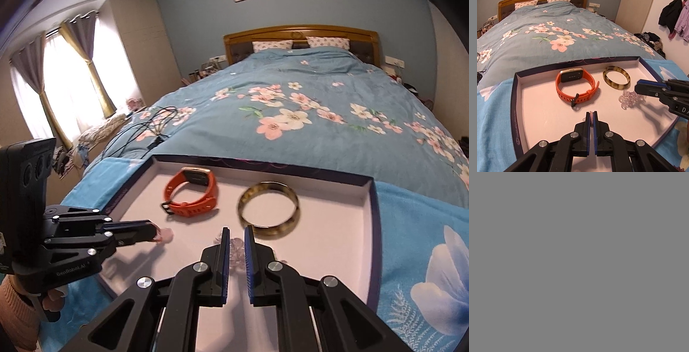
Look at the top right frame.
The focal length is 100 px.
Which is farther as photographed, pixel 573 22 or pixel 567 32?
pixel 573 22

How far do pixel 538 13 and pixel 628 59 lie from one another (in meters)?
1.23

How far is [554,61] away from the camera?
335 millimetres

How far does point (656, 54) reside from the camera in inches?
23.28

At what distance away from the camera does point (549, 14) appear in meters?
0.98

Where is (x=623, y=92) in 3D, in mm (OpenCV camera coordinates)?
(76, 11, 179)

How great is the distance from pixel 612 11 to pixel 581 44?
7.619 ft

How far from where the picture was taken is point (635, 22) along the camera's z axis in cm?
156.5

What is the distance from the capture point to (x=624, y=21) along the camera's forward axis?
1846 mm

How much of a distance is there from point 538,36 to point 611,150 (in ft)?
1.57

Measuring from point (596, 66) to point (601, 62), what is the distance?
0.046 feet

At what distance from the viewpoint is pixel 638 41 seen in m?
0.69

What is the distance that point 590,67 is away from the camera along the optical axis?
0.20 metres

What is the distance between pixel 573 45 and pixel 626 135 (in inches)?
14.89

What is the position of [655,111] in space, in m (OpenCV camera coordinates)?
(0.145, 0.051, 0.163)

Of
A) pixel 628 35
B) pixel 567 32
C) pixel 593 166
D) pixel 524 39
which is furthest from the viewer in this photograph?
pixel 628 35

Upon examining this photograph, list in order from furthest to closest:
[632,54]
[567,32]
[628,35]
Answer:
[628,35], [567,32], [632,54]

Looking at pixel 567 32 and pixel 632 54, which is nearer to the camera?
pixel 632 54

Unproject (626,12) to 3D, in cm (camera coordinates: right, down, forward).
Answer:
(93.6, -166.4, 166.8)

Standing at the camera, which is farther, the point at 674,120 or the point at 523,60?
the point at 523,60

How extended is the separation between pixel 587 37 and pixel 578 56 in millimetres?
248

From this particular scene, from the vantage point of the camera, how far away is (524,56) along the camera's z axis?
1.018 ft

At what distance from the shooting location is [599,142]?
2.75 inches
